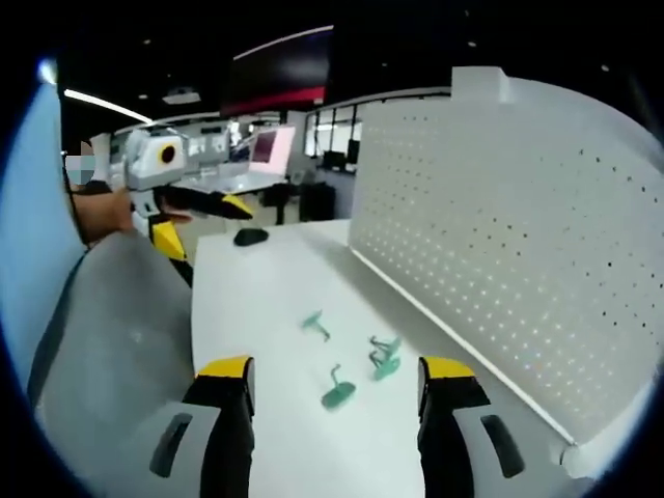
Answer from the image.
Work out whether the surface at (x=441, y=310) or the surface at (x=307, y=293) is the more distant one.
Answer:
The surface at (x=307, y=293) lies farther out.
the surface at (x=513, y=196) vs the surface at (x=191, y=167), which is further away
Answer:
The surface at (x=191, y=167) sits farther back.
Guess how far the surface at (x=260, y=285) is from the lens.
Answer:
The depth is 402 millimeters.
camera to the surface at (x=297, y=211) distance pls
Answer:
3413 millimeters or so.
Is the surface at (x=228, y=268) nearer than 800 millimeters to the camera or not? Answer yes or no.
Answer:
Yes.
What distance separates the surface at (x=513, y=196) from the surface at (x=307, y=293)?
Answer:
~367 millimeters
